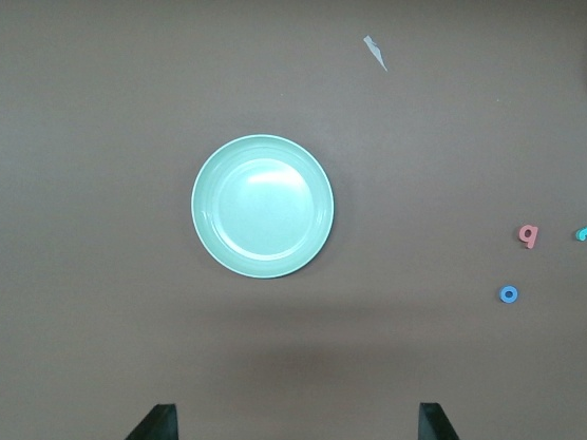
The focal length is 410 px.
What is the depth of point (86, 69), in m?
0.568
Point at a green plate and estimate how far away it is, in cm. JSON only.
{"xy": [262, 199], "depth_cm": 58.5}
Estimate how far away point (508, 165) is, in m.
0.581
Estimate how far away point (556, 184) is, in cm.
58.4
